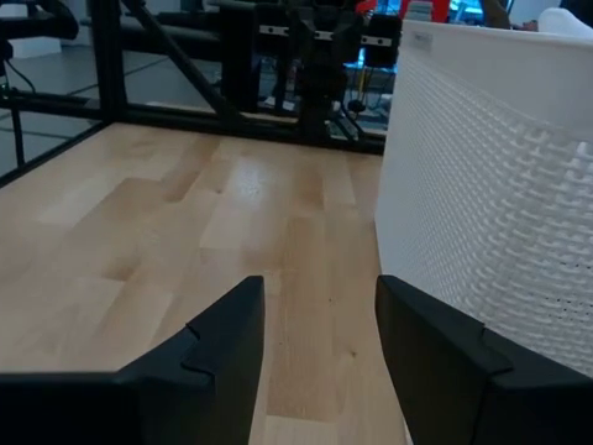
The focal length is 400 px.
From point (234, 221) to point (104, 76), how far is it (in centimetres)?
45.3

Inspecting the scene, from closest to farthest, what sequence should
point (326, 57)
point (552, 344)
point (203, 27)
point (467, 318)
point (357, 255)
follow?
point (467, 318), point (552, 344), point (357, 255), point (326, 57), point (203, 27)

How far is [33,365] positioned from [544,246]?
300mm

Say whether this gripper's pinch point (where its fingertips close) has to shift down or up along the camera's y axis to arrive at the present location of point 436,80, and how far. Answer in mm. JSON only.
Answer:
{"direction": "up", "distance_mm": 119}

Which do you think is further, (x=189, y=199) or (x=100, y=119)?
(x=100, y=119)

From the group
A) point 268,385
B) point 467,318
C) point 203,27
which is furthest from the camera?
point 203,27

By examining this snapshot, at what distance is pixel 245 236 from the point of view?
42.1 centimetres

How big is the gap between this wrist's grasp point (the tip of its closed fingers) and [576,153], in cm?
13.4

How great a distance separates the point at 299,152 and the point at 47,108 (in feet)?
1.506

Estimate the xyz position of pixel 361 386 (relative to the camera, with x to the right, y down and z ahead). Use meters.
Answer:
(0.044, 0.111, 0.273)

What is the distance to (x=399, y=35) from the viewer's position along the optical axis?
497 mm

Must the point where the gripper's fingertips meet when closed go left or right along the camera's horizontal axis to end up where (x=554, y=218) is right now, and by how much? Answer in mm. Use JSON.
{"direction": "right", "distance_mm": 109}

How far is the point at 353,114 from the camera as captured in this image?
0.753 metres

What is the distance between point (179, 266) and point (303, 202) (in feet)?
0.667

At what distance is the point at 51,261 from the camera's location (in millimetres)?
341

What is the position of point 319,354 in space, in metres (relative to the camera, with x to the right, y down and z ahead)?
(0.016, 0.096, 0.292)

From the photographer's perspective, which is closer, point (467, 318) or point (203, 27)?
point (467, 318)

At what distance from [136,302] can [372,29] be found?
1.376ft

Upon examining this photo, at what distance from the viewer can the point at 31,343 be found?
26.2 centimetres

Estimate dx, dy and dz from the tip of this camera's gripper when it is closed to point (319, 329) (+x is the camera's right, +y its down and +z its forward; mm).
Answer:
(10, 65, 207)

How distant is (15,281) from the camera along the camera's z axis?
0.313 m

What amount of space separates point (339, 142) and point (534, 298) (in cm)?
55.9

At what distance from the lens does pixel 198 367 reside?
2.34 inches

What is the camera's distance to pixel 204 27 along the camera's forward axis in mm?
1031

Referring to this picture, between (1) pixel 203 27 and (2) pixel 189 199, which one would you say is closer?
(2) pixel 189 199

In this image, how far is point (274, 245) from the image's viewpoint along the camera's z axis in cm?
41.4

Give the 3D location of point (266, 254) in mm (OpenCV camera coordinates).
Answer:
(-30, 31, 398)
